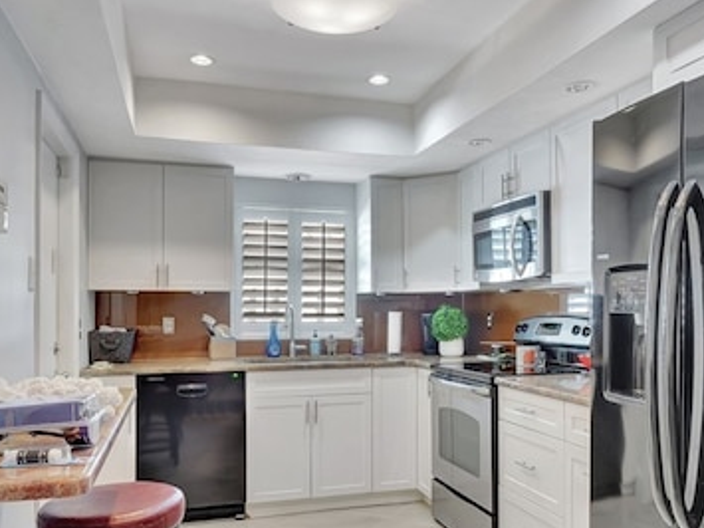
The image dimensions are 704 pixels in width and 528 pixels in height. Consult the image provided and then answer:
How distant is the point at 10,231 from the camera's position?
7.28 feet

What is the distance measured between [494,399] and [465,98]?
153 centimetres

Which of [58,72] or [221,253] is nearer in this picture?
[58,72]

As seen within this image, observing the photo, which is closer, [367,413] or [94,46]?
[94,46]

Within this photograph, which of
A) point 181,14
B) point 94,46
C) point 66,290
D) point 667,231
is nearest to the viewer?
point 667,231

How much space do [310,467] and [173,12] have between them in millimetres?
2587

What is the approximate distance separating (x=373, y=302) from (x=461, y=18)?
2.37 meters

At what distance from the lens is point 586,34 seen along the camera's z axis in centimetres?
225

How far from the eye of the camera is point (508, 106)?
9.48ft

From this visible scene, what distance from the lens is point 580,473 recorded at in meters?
2.32

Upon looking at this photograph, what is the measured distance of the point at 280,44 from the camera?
3.12m

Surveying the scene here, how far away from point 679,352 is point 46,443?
4.47ft

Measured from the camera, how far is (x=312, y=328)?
4638 millimetres

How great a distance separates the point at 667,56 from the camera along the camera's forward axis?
204 centimetres

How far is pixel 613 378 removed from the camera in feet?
5.67

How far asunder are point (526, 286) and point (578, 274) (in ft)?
1.78

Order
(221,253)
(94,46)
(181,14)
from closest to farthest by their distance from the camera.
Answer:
(94,46) → (181,14) → (221,253)

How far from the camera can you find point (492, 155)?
3757 mm

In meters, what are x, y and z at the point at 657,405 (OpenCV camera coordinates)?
(0.74, 0.34, 1.42)

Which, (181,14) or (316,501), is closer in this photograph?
(181,14)

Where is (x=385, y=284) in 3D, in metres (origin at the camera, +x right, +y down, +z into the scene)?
(0.25, 0.16, 4.35)

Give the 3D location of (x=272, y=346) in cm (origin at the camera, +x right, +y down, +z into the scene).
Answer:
(-56, 60, 441)

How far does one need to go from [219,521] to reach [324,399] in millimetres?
960
